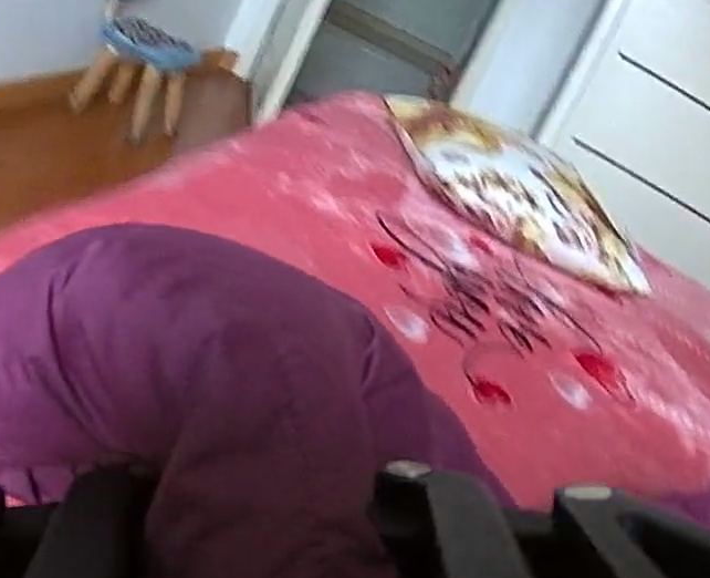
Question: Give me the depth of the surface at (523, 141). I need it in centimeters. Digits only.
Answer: 112.3

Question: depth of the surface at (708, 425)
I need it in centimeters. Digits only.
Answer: 80.9

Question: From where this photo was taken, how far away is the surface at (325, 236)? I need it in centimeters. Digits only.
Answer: 75.3

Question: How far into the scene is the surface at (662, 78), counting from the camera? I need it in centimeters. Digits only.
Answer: 223.7

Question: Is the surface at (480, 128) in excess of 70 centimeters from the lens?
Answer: Yes

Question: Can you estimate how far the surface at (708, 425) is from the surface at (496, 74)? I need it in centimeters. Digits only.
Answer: 202.8

